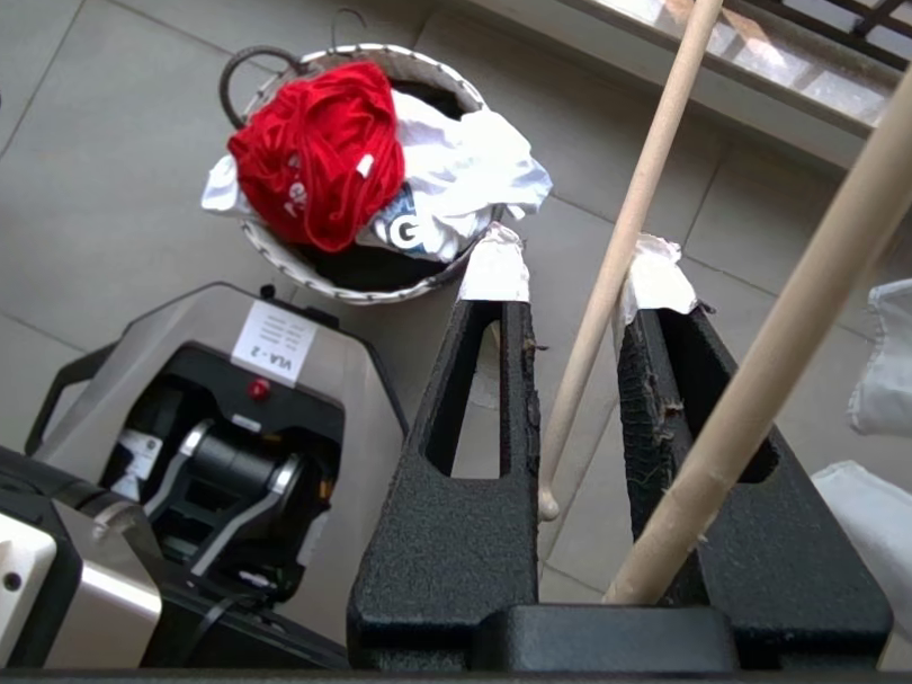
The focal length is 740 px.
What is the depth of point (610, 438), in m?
1.34
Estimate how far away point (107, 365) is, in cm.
111.8
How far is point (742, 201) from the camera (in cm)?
134.7
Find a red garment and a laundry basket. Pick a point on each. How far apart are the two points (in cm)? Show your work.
Red garment: pixel (323, 126), depth ≈ 95.9 cm
Laundry basket: pixel (403, 64), depth ≈ 106.6 cm
Gap across the image ≈ 14.3 cm
Depth gap = 106.6 − 95.9 = 10.7 cm
Distance = √(gap across the image² + depth gap²) = √(14.3² + 10.7²) = 17.9 cm
